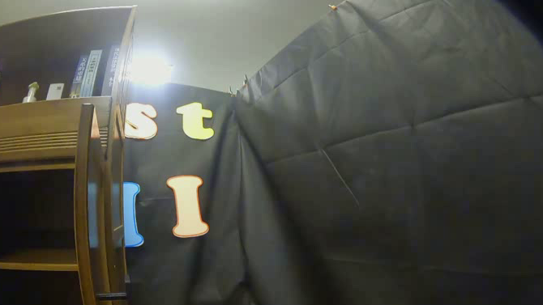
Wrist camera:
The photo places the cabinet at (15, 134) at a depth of 0.33 m.
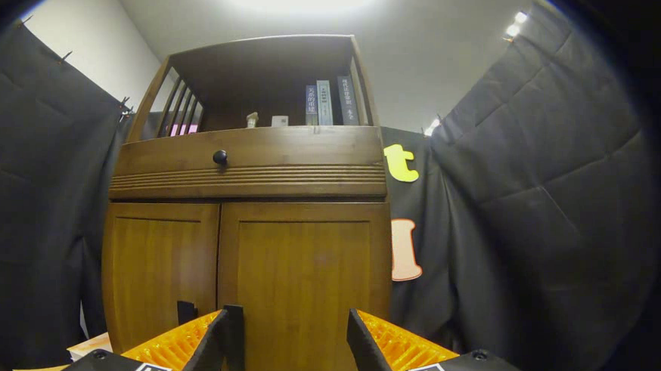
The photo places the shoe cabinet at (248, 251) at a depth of 0.34 m.
